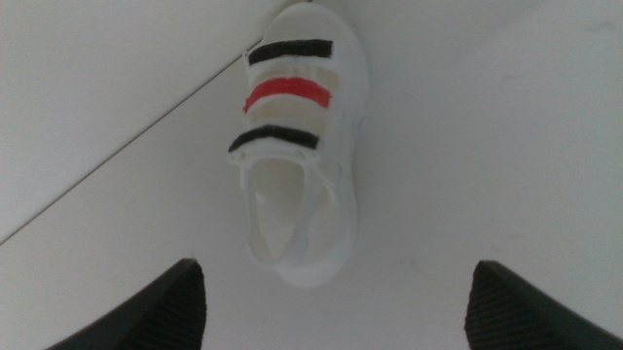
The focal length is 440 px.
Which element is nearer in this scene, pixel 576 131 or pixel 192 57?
pixel 576 131

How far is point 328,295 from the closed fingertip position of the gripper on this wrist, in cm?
10.0

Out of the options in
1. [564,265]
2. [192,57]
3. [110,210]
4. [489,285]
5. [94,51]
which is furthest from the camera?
[110,210]

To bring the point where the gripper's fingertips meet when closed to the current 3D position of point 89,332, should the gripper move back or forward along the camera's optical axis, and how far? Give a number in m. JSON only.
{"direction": "back", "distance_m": 0.038}

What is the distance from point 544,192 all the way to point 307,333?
12.6 centimetres

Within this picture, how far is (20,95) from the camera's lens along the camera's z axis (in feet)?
0.67

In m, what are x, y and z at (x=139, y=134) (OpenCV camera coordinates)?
(-0.098, -0.025, 0.263)

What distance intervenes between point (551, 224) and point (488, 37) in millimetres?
84

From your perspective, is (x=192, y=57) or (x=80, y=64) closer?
(x=80, y=64)

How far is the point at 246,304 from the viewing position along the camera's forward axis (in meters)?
0.23

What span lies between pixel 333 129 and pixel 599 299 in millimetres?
125

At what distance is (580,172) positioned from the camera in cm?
17.9

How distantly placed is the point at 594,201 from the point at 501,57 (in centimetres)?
7.0

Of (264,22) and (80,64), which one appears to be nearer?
(80,64)

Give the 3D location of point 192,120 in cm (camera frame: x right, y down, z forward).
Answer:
(-6.4, -3.2, 24.8)

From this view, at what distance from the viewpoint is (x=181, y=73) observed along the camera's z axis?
0.23m

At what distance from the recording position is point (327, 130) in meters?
0.18

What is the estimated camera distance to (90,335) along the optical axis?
7.9cm

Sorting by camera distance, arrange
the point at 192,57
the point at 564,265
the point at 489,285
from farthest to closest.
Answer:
the point at 192,57
the point at 564,265
the point at 489,285

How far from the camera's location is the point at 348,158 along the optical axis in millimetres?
203

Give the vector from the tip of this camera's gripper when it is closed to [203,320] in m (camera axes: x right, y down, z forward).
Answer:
(-0.035, 0.007, 0.001)

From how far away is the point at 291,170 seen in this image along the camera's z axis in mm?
187

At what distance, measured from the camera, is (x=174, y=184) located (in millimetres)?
251

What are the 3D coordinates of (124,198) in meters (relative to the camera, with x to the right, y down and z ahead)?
(-0.108, 0.013, 0.264)

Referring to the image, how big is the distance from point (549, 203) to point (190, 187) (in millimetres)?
178

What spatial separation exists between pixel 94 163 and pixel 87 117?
45mm

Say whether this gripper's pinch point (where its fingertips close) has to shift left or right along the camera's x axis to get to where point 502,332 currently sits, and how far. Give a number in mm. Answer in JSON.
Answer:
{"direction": "right", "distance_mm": 37}
